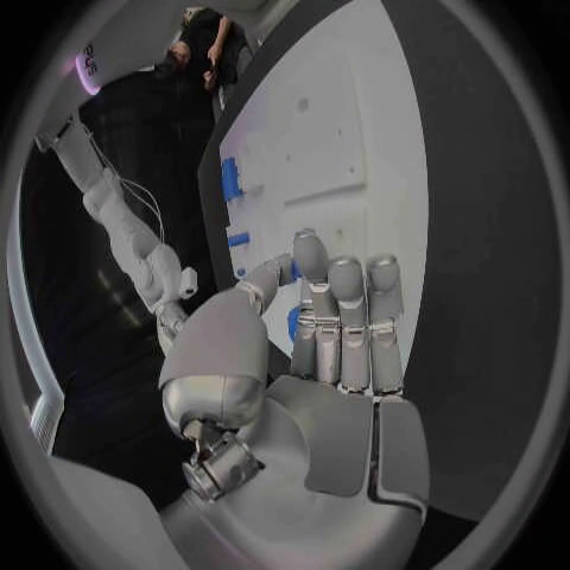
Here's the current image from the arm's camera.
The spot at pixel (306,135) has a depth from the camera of 0.140 meters.
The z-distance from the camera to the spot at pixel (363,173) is 0.113 meters.
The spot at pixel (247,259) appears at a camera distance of 0.304 meters.
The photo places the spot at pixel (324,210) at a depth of 0.159 meters.
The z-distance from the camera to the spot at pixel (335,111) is 0.110 meters.
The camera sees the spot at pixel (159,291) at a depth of 0.268 meters.
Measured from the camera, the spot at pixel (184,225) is 0.847 meters away.
